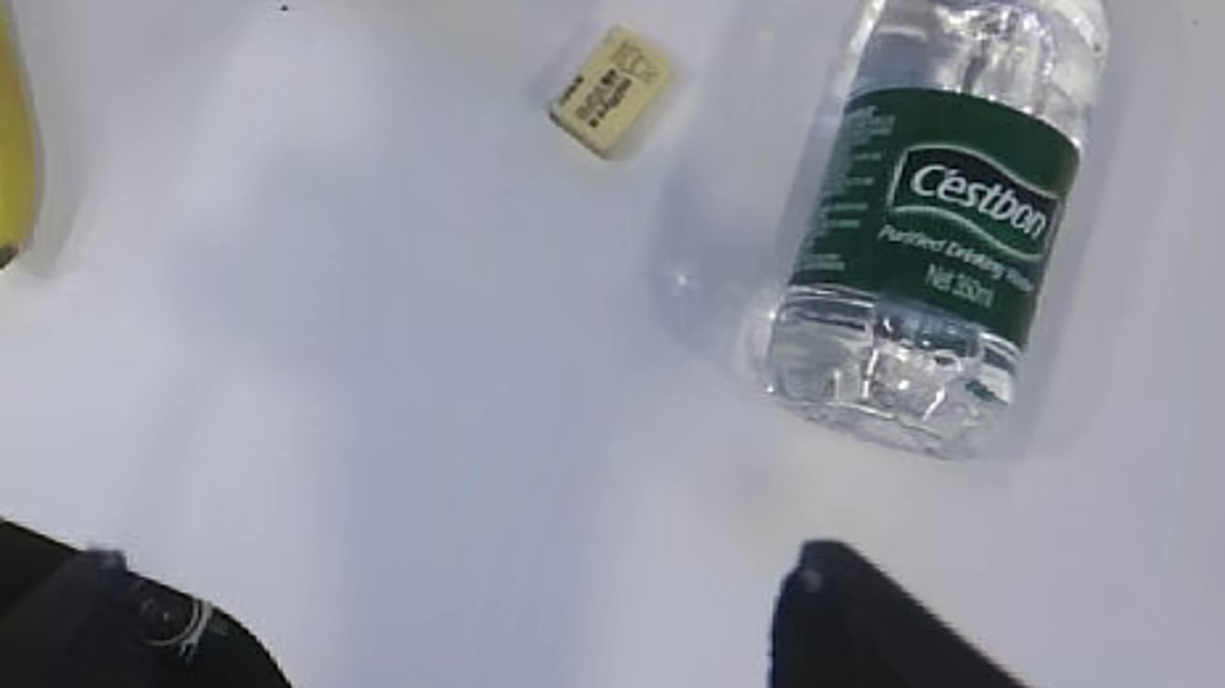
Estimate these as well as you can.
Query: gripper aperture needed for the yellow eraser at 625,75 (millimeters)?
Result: 21 mm
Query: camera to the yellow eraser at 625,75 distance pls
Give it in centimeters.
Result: 37.2 cm
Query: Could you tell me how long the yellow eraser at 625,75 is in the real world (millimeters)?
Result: 33 mm
